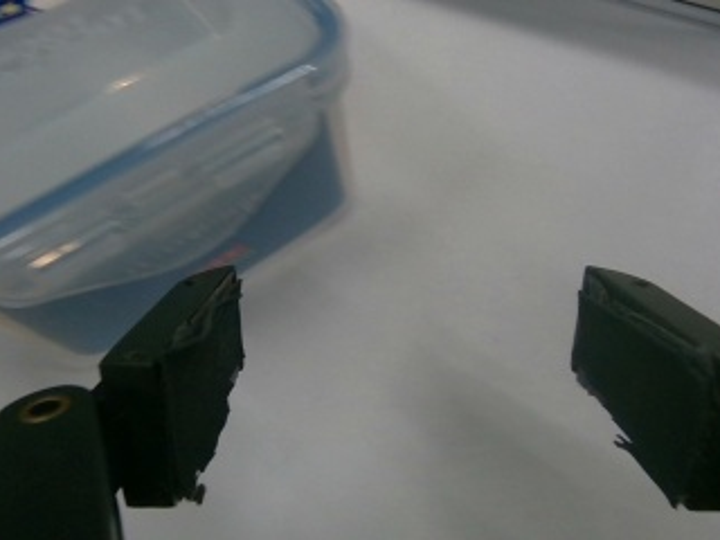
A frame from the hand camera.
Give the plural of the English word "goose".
Geese
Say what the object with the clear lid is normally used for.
Storing food or small items
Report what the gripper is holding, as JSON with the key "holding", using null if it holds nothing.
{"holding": null}
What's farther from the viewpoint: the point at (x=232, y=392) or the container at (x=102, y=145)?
The container at (x=102, y=145).
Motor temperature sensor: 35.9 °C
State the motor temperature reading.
35.9 °C
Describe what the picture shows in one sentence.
Two dark, rough-edged gripper fingers are open above a pale surface, with a translucent, blue-tinted plastic box at the upper left.
